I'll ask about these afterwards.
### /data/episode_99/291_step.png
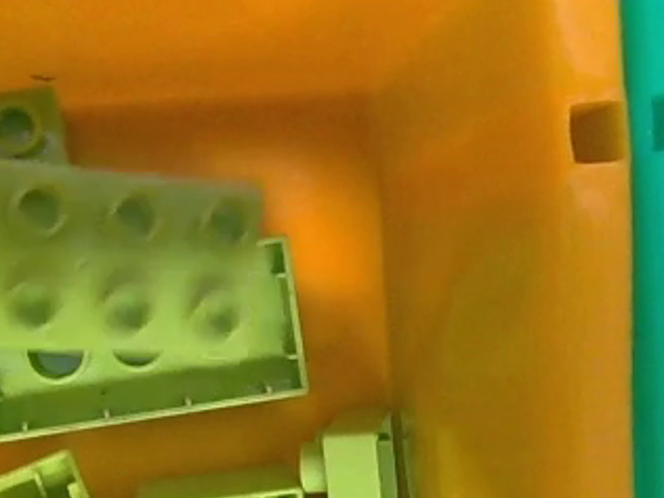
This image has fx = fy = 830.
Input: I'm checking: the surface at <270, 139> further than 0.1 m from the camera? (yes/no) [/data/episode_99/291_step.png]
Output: yes
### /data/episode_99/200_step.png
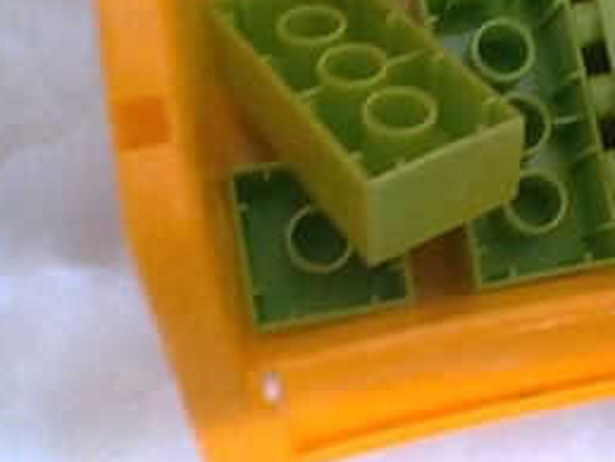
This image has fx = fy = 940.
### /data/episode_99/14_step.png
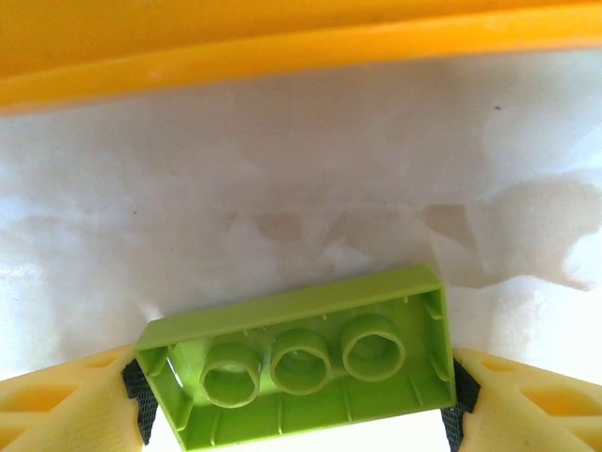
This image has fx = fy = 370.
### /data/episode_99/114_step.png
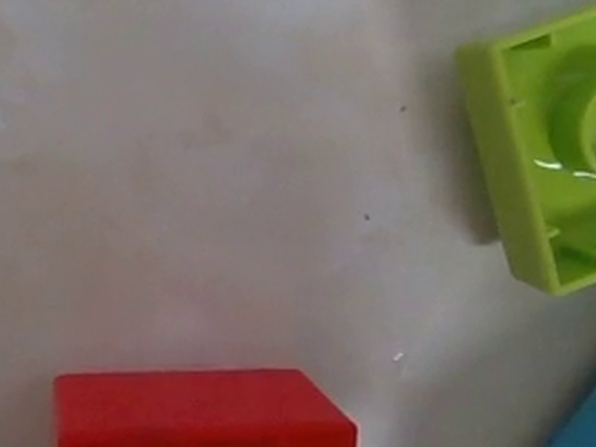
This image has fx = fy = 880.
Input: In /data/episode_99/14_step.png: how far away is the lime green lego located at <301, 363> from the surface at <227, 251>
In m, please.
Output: 0.03 m or so.
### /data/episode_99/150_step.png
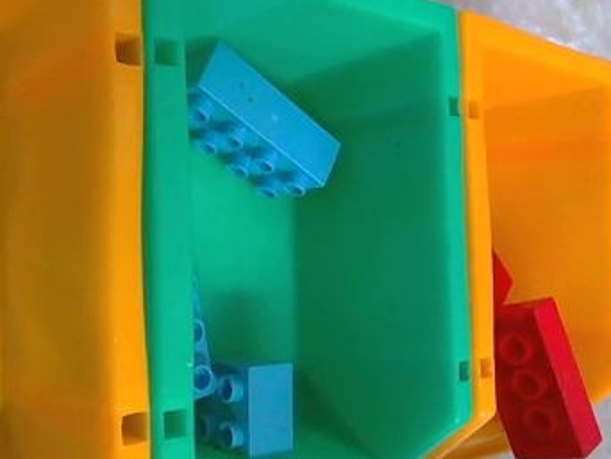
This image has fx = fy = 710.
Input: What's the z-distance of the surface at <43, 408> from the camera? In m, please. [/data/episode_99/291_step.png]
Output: I'd say 0.15 m.
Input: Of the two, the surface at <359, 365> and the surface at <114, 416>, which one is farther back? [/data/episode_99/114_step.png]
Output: The surface at <359, 365> is further away.
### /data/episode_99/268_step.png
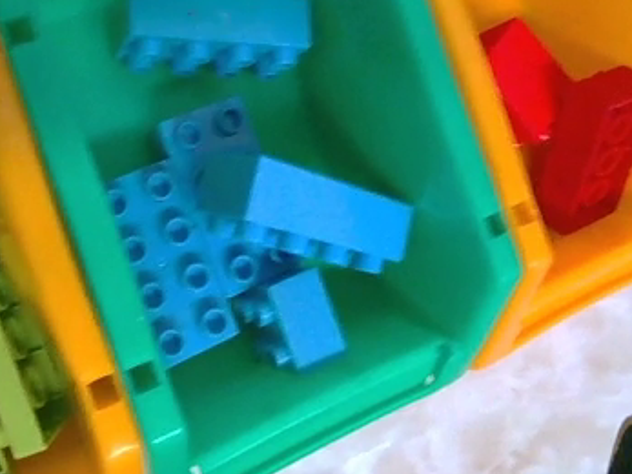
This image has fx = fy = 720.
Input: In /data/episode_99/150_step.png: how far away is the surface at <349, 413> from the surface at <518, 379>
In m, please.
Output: Approximately 0.08 m.
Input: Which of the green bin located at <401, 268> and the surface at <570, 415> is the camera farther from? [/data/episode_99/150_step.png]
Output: The surface at <570, 415> is more distant.
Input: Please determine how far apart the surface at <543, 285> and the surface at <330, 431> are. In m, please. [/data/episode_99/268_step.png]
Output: Close to 0.09 m.
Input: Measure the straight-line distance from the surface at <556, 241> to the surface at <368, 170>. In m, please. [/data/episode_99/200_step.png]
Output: Estimated: 0.05 m.
